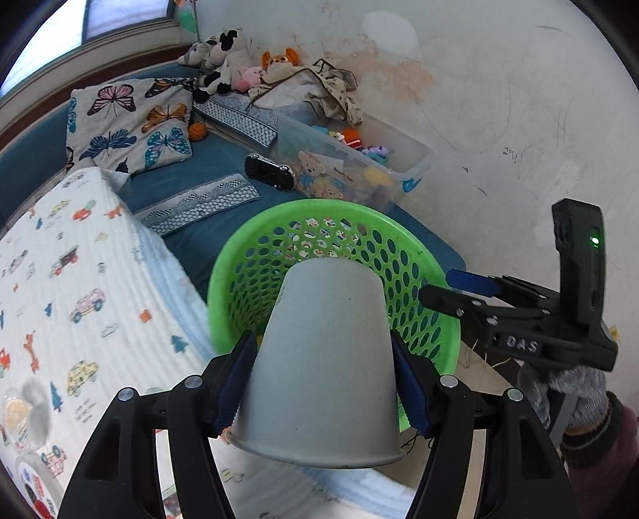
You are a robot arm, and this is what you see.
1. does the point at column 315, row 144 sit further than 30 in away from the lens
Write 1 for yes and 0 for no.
0
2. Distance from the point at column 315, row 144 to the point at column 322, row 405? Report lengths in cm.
65.1 cm or so.
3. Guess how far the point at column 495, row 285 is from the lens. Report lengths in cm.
Depth: 19.1 cm.
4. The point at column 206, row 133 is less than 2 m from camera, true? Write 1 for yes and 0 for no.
1
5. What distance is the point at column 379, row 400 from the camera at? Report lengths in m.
Maybe 0.077 m.
